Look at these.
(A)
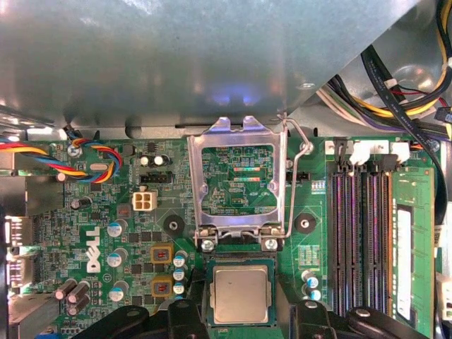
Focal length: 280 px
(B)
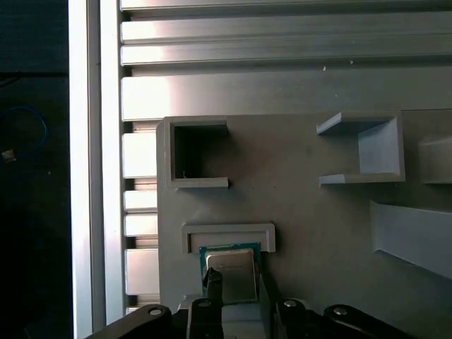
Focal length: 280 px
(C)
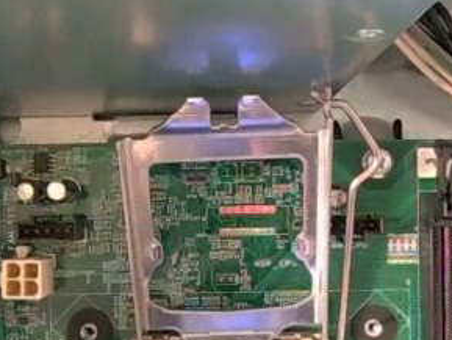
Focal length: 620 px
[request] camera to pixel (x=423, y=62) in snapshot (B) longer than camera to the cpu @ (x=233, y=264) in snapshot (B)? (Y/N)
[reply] Y
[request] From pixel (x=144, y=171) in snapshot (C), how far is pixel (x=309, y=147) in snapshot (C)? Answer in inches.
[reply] 1.5 inches
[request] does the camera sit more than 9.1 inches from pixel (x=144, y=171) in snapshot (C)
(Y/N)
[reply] N
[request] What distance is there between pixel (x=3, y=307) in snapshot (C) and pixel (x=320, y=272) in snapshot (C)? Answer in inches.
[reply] 3.3 inches
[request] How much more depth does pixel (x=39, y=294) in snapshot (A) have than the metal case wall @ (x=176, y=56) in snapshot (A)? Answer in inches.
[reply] 3.4 inches
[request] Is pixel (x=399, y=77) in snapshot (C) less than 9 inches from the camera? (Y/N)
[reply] Y
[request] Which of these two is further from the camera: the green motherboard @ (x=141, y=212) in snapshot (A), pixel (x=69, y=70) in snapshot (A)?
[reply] the green motherboard @ (x=141, y=212) in snapshot (A)
